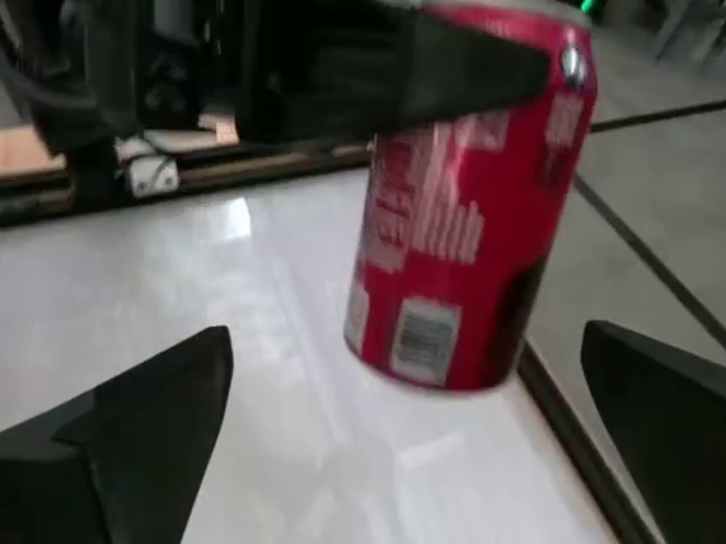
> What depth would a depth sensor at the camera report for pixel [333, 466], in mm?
~411 mm.
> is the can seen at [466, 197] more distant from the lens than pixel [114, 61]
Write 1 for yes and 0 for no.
1
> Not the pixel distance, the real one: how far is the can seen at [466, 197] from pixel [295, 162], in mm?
~528 mm.
